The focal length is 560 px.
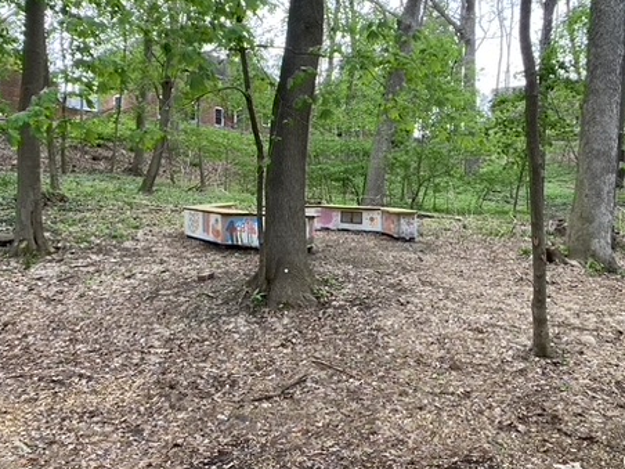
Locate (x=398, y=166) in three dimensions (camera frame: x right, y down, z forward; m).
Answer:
(1.91, -1.50, 11.66)

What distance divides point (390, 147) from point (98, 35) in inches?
298

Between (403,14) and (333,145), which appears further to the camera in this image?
(333,145)

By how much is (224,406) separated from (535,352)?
2.01 metres

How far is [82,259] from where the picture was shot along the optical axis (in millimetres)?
6277

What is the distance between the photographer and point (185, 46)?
11.0 ft

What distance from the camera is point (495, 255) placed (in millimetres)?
7143

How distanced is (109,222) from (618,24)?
24.0ft

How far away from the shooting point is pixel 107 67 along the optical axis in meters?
3.41

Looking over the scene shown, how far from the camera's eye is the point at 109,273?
5.74 m

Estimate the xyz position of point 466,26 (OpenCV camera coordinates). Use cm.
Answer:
(468, -626, 1588)

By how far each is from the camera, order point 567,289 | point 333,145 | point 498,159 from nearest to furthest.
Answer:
point 567,289, point 498,159, point 333,145

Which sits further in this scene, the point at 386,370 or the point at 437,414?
the point at 386,370

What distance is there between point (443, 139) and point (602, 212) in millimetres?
4210

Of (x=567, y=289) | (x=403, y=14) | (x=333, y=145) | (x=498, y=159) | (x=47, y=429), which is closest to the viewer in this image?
(x=47, y=429)

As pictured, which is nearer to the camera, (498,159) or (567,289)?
(567,289)

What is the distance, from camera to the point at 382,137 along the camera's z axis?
10.4m

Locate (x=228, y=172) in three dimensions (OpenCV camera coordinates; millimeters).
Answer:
(-2346, -1930, 16556)

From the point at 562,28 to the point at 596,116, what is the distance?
7758mm

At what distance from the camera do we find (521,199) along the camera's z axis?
14.7 m

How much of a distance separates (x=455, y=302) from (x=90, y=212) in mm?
6540

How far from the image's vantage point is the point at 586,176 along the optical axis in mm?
6345

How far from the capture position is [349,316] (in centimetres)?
439
